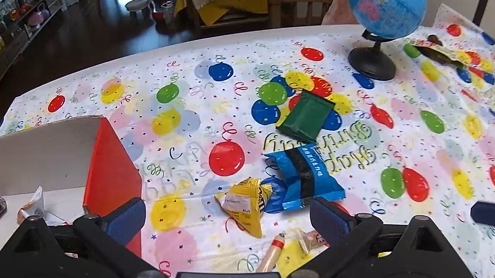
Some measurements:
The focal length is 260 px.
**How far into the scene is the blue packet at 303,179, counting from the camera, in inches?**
It's roughly 9.8 in from the lens.

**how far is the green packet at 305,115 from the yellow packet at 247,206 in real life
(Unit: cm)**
About 15.9 cm apart.

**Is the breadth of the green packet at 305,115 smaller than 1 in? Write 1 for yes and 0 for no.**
0

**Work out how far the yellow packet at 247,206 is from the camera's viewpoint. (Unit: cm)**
That's 24.3 cm.

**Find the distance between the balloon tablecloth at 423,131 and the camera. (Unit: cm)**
Approximately 31.4 cm.

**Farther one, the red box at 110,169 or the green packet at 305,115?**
The green packet lies farther out.

